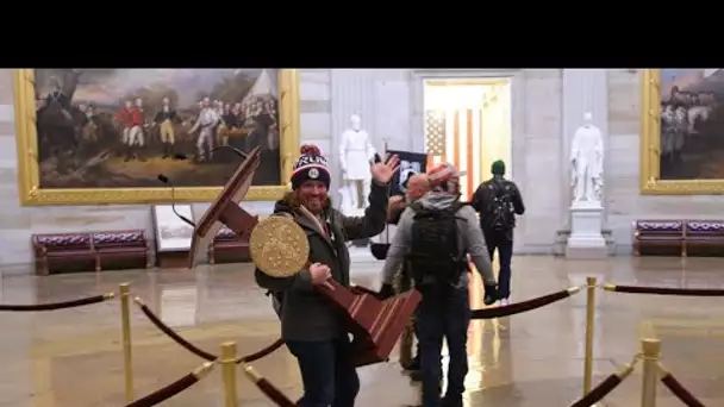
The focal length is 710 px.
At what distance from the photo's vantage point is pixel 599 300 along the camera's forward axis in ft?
30.9

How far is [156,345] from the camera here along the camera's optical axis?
24.7 feet

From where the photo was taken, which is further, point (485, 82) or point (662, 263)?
point (485, 82)

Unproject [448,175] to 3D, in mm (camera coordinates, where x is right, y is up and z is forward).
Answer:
(594, 192, 4859)

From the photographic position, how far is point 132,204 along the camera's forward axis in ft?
47.3

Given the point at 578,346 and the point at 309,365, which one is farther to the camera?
the point at 578,346

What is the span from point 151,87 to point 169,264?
12.3 ft

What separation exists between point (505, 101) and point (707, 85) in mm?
4186

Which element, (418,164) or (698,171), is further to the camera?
(698,171)

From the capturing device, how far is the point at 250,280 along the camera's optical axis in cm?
1216

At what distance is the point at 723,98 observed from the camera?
48.9ft

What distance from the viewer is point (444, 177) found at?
4848 mm

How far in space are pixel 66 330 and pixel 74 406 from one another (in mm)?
3102

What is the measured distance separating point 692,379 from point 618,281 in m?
5.55

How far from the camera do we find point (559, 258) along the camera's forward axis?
1438 centimetres

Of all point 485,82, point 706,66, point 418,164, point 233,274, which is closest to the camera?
point 706,66

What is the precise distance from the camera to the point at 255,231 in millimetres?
3496

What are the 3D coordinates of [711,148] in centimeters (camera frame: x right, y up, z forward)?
(736, 117, 1489)

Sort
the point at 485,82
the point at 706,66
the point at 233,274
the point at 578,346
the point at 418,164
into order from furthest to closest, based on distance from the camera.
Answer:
the point at 485,82
the point at 233,274
the point at 418,164
the point at 578,346
the point at 706,66

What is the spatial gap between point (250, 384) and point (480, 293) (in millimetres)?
4776

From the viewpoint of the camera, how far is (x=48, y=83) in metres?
14.0

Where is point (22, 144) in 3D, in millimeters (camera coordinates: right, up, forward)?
(-6626, 1149, 13773)

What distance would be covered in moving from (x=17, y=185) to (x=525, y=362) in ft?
36.7
